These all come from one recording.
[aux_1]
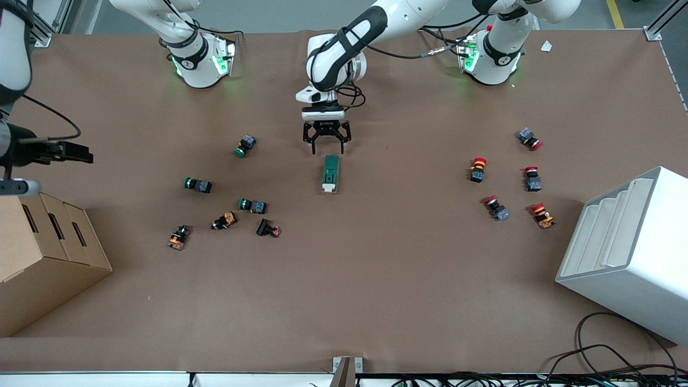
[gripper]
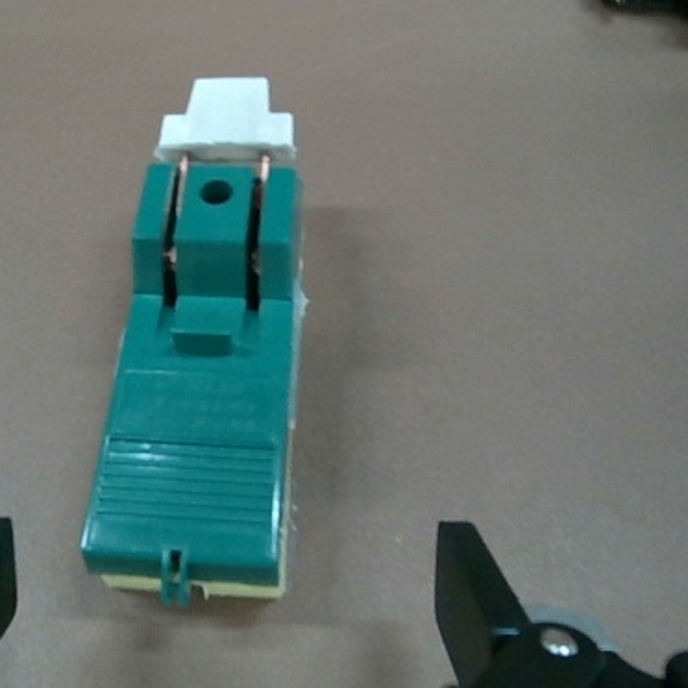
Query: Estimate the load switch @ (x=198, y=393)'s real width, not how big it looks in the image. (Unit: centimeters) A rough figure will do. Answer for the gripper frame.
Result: 4 cm
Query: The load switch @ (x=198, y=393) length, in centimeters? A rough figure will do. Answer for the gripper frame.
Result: 14 cm
